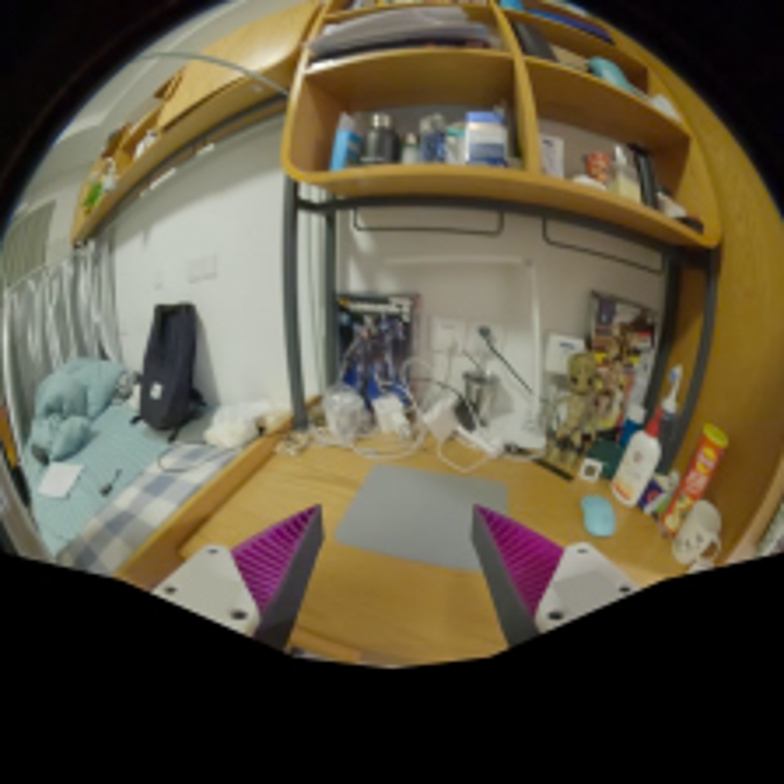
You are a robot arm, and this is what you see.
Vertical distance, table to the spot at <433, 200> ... 51.1 centimeters
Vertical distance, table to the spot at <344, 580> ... 0.0 centimeters
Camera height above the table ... 39.2 centimeters
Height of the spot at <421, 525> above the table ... 0.0 centimeters
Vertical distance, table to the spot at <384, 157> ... 57.7 centimeters
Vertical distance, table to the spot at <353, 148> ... 60.8 centimeters
